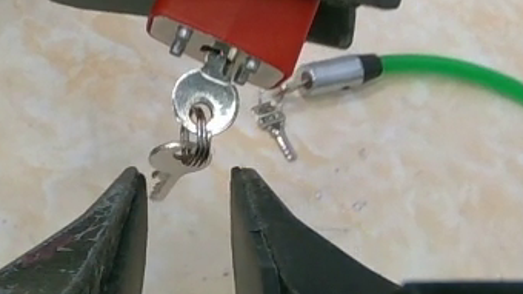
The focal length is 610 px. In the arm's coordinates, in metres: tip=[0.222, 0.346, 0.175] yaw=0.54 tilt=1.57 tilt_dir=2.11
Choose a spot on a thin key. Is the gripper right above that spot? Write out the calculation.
Thin key: pixel (168, 157)
Spot straight below the gripper: (192, 179)
Offset right in the picture ≈ -0.008 m
Offset up in the picture ≈ -0.001 m
Picture right, in the arm's axes = (cos(yaw), sin(yaw)) = (cos(0.54), sin(0.54)) = (0.858, 0.514)
Picture up, in the arm's axes = (-sin(yaw), cos(yaw)) = (-0.514, 0.858)
Move = offset right * picture right + offset up * picture up = -0.008 * (0.858, 0.514) + (-0.001) * (-0.514, 0.858) = (-0.006, -0.005) m
New position = tip + move = (0.222, 0.346) + (-0.006, -0.005) = (0.216, 0.341) m
Distance to move = sqrt((-0.006)^2 + (-0.005)^2) = 0.008 m
Lined up (within 0.02 m)? 0.008 < 0.02, so yes
